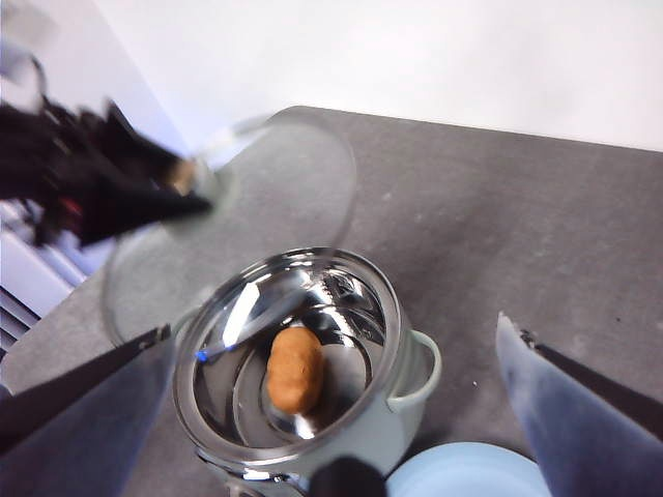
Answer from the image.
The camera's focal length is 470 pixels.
Question: To shift the view from the steamer @ <399, 388> toward the orange-brown potato @ <295, 367>, should the camera pan left or right?
Answer: left

Question: In standard pixel coordinates, does the steamer @ <399, 388> have a smaller x-coordinate than the orange-brown potato @ <295, 367>?
Answer: no

